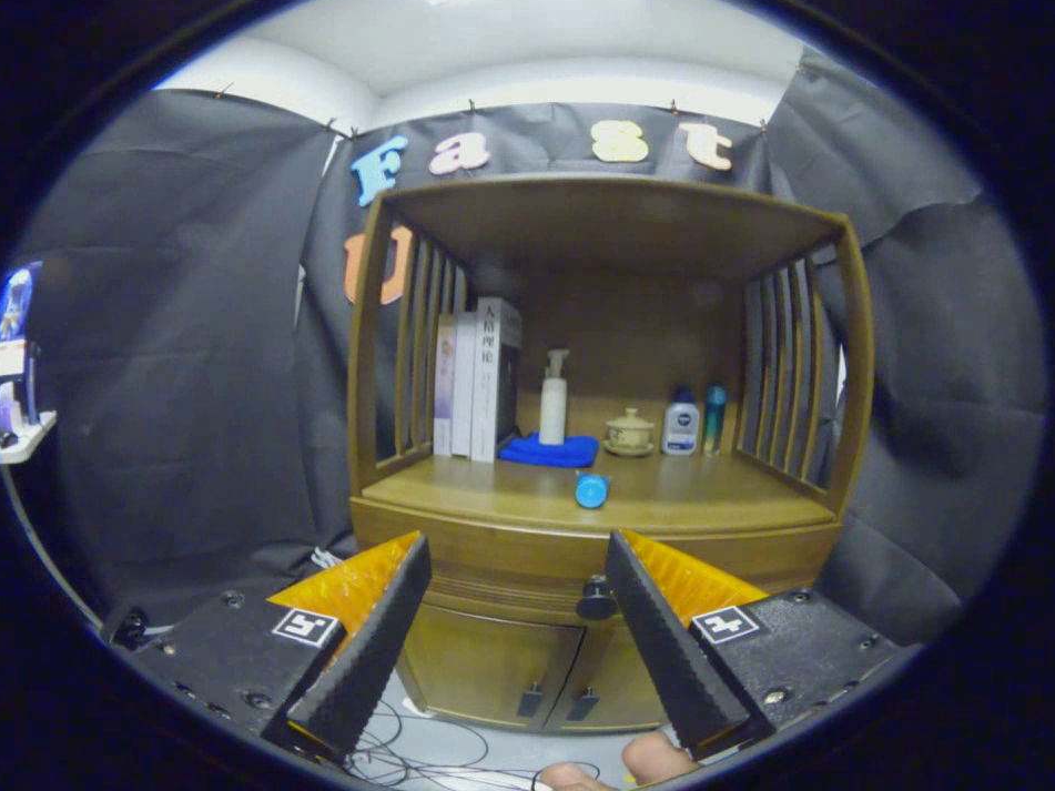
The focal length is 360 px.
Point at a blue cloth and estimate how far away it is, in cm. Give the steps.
Location: (524, 450)
Opposite edges: (504, 447), (596, 453)
Apparent size = sqrt((596 - 504)**2 + (453 - 447)**2) = 92 px
Real size ~ 14.1 cm
Depth = focal length * real size / apparent size = 360 * 14.1 / 92 = 55.2 cm
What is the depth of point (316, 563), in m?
1.007
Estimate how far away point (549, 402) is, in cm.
61.5
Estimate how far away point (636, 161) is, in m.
0.865
